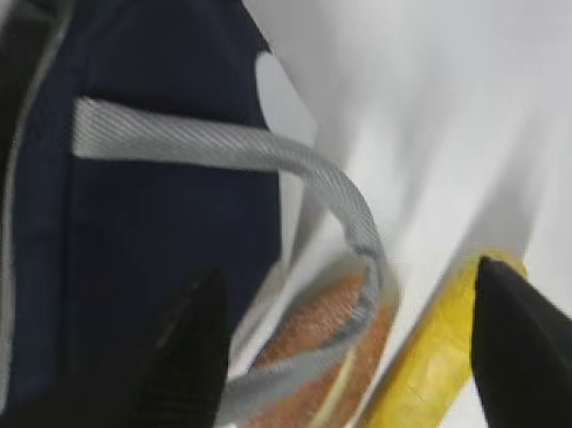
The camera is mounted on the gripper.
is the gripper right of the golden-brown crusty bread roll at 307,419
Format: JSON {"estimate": true}
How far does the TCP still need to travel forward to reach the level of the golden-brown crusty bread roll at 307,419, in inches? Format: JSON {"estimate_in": 5.2}
